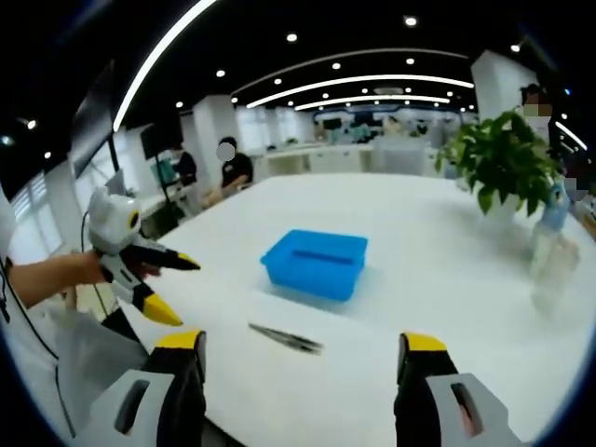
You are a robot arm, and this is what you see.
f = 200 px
Any idea how far the spot at pixel column 250, row 209 is from the spot at pixel column 268, row 109 (inches)?
roughly 199.8 inches
Tell me how much more distant the spot at pixel column 209, row 146 is than the spot at pixel column 183, row 324. Measure in inches.
roughly 109.3 inches
Is the gap between the camera and the spot at pixel column 307, row 249 smaller than 10 inches?
no
How far is the spot at pixel column 326, row 104 from where the picture was taken (inches)?
roughly 177.4 inches
Find the distance between the spot at pixel column 286, row 358 and the camera. Measure in inches.
roughly 9.0 inches
Now find how far the spot at pixel column 307, row 249 is from the spot at pixel column 286, row 358. Measure in inches.
roughly 9.7 inches
Report the depth value at the spot at pixel column 250, row 209. Measure in inches.
roughly 30.3 inches
Give me the depth of the spot at pixel column 268, row 109. Measure in inches.
roughly 177.5 inches
